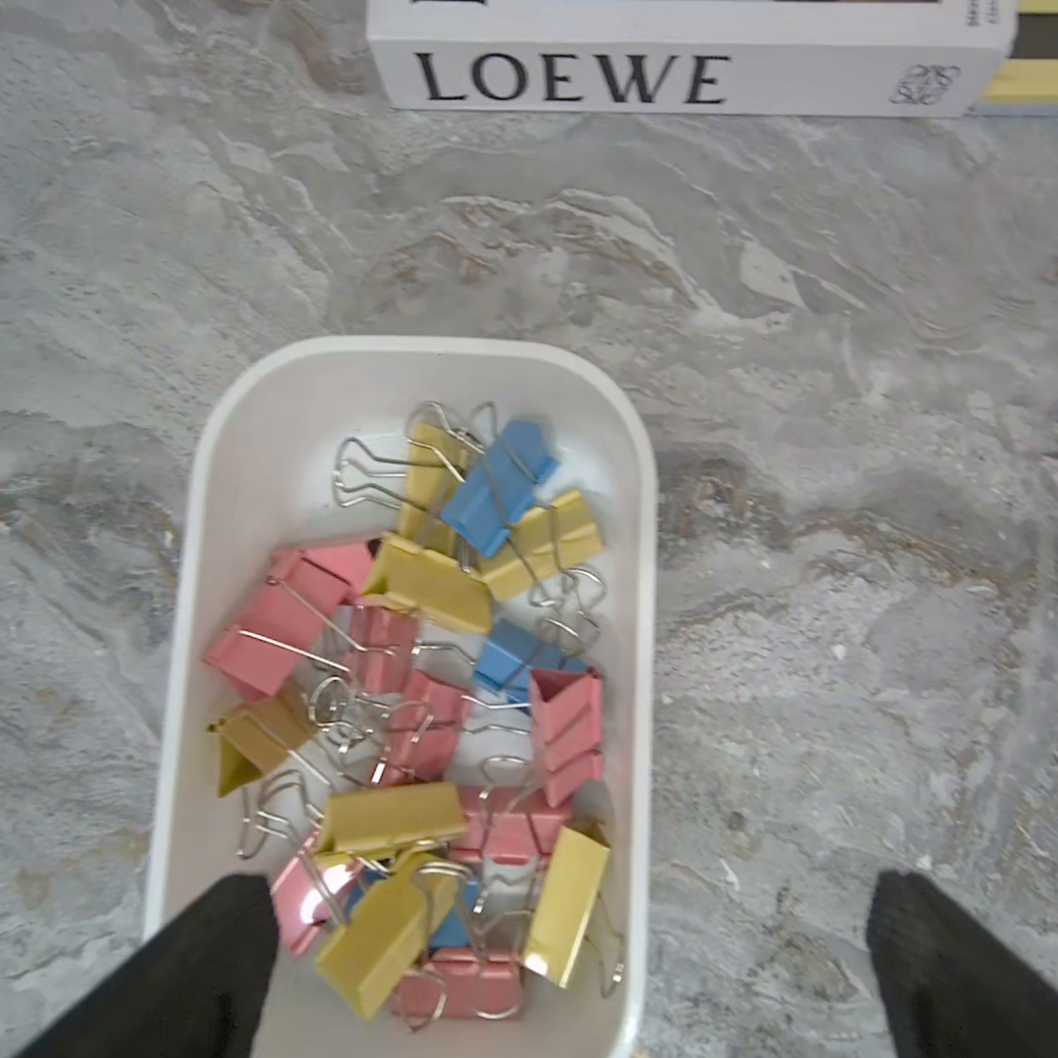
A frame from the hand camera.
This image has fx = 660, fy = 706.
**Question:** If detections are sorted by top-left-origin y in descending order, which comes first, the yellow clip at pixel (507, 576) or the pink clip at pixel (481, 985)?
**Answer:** the pink clip

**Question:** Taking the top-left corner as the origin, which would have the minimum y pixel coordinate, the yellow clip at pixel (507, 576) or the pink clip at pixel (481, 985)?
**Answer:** the yellow clip

